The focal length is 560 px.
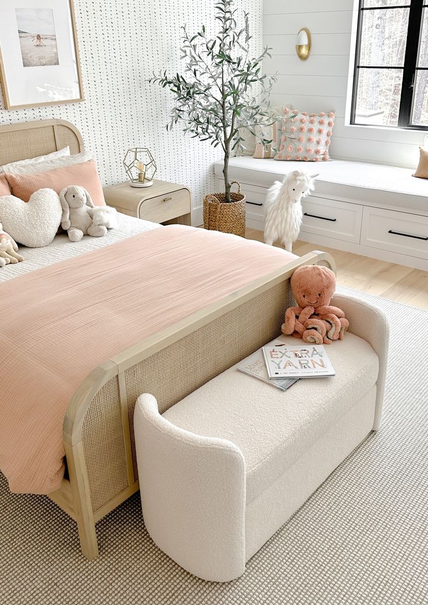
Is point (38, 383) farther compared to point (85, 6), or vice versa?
point (85, 6)

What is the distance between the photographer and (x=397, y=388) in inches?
103

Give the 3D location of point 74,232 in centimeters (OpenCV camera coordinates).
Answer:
(-72, -36, 287)

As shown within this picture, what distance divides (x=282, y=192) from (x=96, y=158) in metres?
1.26

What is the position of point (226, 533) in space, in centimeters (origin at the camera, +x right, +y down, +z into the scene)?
(4, 65, 155)

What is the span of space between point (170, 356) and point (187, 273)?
624 millimetres

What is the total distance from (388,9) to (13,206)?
3202mm

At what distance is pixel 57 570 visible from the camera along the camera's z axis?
68.7 inches

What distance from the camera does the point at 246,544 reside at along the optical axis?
168 centimetres

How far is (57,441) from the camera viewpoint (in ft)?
5.23

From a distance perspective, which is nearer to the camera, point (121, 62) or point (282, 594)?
point (282, 594)

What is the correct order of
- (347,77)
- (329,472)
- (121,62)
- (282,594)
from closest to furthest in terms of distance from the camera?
1. (282,594)
2. (329,472)
3. (121,62)
4. (347,77)

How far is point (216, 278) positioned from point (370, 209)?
2.03 meters

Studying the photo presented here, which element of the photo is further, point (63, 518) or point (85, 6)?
point (85, 6)

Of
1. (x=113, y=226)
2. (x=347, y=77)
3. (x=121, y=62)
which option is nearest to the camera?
(x=113, y=226)

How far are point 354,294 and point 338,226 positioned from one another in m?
0.84

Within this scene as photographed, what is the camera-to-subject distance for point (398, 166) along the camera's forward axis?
435 centimetres

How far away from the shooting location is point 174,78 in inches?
155

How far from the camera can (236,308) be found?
207 cm

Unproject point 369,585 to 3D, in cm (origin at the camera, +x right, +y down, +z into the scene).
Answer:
(47, 86, 169)

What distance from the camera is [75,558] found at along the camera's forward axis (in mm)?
1782

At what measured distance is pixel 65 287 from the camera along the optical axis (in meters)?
2.25

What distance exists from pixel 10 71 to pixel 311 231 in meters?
2.38
